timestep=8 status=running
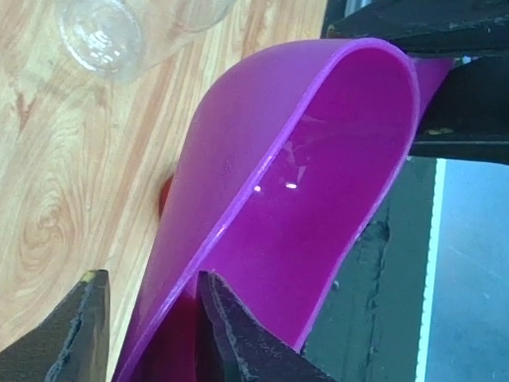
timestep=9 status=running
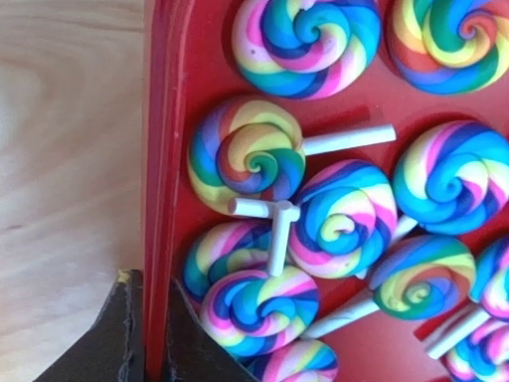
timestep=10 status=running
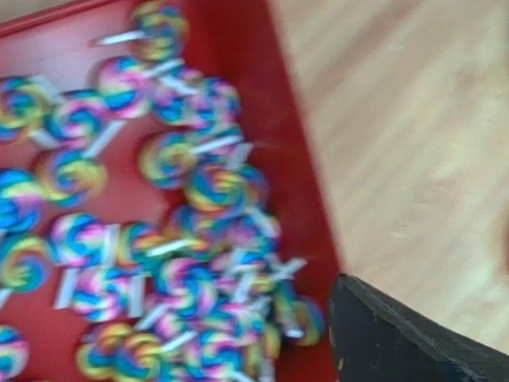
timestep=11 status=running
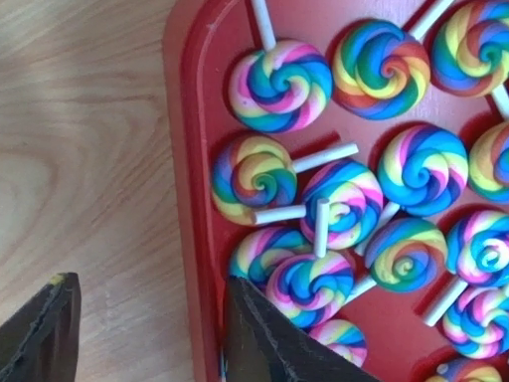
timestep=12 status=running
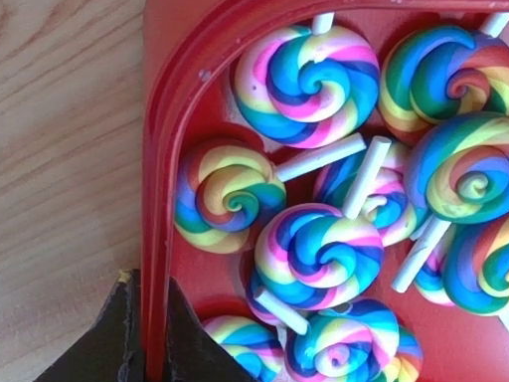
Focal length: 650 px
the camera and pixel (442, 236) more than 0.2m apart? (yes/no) no
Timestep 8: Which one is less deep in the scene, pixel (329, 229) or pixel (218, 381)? pixel (218, 381)
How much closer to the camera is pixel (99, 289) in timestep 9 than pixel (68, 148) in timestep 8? 0.153m
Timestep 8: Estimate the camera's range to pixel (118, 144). 0.395m
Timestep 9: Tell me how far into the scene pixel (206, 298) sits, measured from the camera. 0.151m
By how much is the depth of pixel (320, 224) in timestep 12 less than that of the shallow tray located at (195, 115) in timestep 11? 0.027m
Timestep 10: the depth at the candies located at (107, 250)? 0.272m
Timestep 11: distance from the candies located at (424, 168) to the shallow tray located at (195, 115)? 0.068m
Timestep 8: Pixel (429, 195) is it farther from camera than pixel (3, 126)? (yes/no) yes
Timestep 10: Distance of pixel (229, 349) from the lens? 0.293m
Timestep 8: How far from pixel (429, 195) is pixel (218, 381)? 0.518m
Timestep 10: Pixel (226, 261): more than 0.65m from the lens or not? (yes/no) no
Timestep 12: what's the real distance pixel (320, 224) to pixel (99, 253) 0.051m
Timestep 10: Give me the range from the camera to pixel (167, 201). 0.293m
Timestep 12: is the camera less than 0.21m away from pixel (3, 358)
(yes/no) yes
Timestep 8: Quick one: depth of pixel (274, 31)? 0.517m
